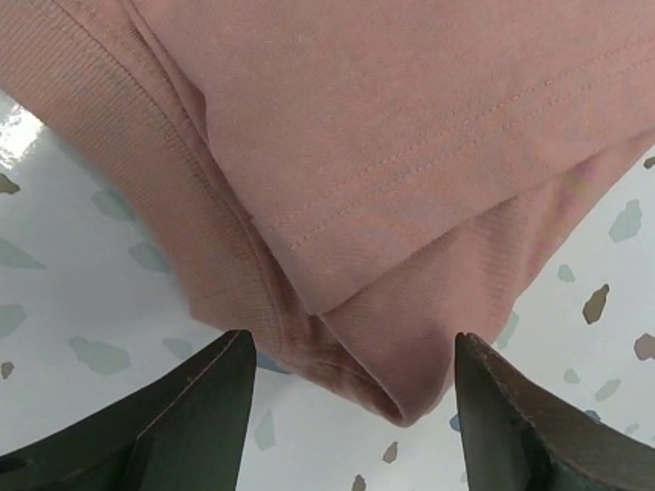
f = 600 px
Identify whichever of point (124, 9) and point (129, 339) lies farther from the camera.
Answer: point (129, 339)
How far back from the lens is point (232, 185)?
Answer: 14.8 cm
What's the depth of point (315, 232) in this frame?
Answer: 14.8 cm
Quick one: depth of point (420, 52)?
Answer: 15.2 cm
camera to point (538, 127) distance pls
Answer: 15.6 cm
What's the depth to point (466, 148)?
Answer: 15.5 cm
